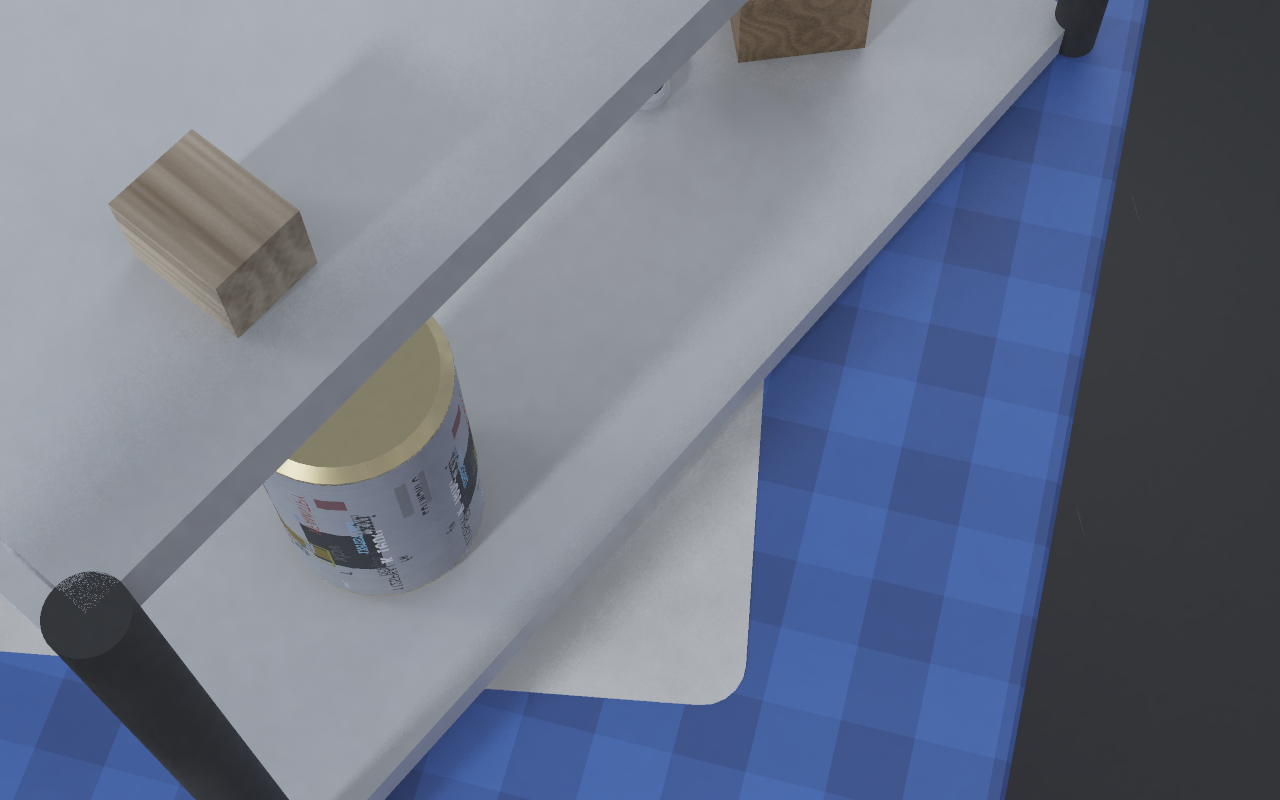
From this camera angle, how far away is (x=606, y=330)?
0.73 metres

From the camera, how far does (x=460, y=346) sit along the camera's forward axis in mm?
726

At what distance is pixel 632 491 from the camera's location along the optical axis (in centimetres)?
69.7

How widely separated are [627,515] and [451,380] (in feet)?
0.40

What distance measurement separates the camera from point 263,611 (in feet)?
2.23

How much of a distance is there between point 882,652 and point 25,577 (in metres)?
0.32

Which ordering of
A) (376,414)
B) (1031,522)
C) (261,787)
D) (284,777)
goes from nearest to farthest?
(261,787)
(376,414)
(284,777)
(1031,522)

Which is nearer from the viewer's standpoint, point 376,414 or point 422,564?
point 376,414

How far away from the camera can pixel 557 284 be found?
0.74 m

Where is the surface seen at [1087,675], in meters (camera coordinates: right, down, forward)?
(0.363, 0.223, 1.506)

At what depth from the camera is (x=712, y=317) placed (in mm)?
729

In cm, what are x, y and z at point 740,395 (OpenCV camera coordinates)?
(3.9, -0.2, 72.2)

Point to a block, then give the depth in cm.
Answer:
(214,232), 42.0 cm

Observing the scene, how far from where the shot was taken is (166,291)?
0.44 metres

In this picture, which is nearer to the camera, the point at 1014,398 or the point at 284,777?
the point at 284,777

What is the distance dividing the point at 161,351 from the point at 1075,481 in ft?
4.09

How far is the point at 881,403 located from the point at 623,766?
17.6 cm

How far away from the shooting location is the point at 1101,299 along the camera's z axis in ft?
5.44
